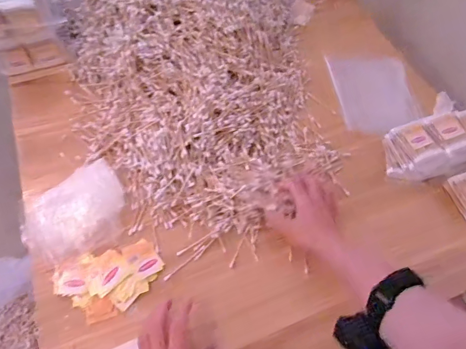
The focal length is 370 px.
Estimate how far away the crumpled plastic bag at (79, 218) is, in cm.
54.3
